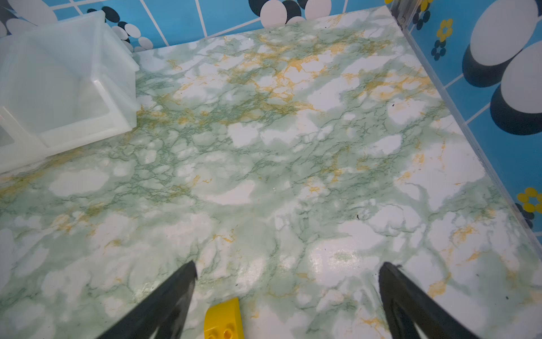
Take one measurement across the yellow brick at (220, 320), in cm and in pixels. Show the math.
Actual size ~ 3.6 cm
Edges: (204, 323), (241, 318)
Size in pixels = sqrt((241 - 204)**2 + (323 - 318)**2) = 37 px
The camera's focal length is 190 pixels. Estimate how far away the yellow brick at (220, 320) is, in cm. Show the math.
Distance from the camera = focal length * actual size / size in pixels = 190 * 3.6 / 37 = 18.5 cm
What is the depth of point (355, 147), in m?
0.265
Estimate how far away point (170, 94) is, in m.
0.323
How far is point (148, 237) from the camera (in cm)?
23.6
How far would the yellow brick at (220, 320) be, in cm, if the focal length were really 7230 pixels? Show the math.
Distance from the camera = focal length * actual size / size in pixels = 7230 * 3.6 / 37 = 703.5 cm
